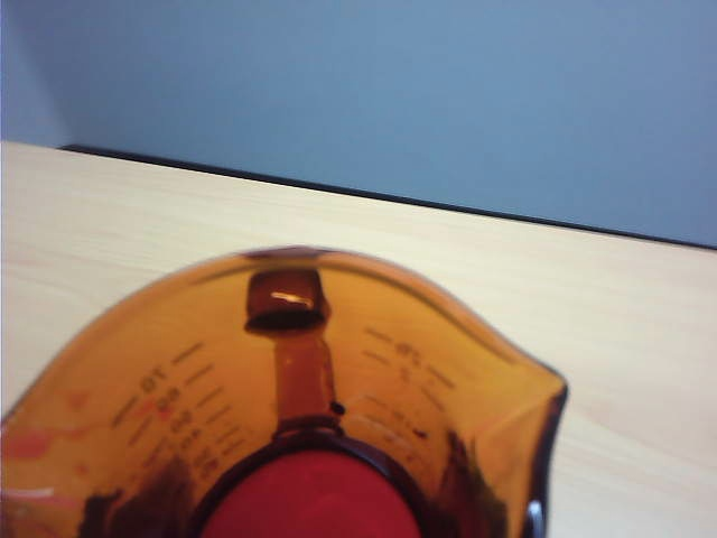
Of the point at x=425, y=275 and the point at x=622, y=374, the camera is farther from the point at x=425, y=275.
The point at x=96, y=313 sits 16.0 in from the camera.
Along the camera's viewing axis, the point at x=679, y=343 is 13.8 in out.
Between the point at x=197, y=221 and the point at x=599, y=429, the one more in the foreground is the point at x=599, y=429.
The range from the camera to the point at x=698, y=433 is 11.7 in.
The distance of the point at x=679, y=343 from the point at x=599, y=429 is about 4.0 in.
